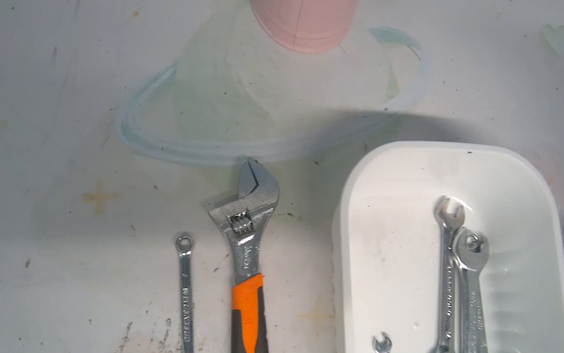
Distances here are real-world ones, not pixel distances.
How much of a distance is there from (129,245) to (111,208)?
0.096 ft

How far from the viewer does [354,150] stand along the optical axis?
27.2 centimetres

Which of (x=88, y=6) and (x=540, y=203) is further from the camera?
(x=88, y=6)

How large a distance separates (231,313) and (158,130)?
14.5 centimetres

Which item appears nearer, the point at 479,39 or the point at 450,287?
the point at 450,287

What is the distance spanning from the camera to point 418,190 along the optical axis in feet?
0.87

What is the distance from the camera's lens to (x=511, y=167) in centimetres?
21.7

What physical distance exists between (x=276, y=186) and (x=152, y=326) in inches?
5.22

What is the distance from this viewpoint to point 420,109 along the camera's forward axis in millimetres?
290

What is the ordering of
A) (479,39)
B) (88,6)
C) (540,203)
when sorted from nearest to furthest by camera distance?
(540,203)
(88,6)
(479,39)

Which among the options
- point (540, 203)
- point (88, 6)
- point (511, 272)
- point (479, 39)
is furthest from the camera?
point (479, 39)

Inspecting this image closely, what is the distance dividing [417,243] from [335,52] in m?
0.18

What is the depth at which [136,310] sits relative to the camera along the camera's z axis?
0.737ft

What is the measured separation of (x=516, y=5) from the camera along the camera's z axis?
0.34m

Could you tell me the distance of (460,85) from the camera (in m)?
0.30

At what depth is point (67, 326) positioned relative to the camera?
0.22 m

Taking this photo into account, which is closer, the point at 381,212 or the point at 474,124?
the point at 381,212

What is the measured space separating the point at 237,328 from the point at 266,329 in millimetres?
21

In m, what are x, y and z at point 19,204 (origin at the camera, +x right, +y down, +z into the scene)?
(-0.185, 0.021, 0.239)

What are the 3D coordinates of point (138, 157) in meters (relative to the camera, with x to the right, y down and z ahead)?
(-0.109, -0.012, 0.255)

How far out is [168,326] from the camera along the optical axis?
0.22 m

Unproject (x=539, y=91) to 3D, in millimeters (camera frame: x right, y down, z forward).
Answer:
(267, -82, 311)

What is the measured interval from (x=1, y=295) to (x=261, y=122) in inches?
8.53
